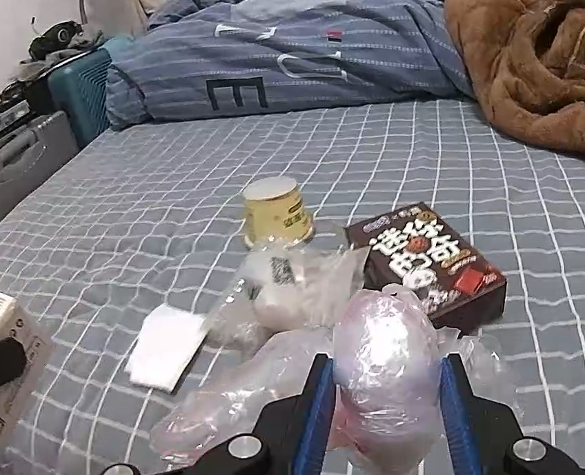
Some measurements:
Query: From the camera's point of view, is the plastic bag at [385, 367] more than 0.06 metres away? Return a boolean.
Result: True
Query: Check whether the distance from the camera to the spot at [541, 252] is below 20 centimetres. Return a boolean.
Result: False
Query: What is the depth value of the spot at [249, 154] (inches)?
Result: Approximately 32 inches.
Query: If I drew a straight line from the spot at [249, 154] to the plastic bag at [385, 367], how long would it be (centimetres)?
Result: They're about 73 centimetres apart.
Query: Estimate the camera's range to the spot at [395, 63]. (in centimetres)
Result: The camera is 85 centimetres from the spot at [395, 63].
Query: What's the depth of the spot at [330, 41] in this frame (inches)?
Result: Around 35 inches.
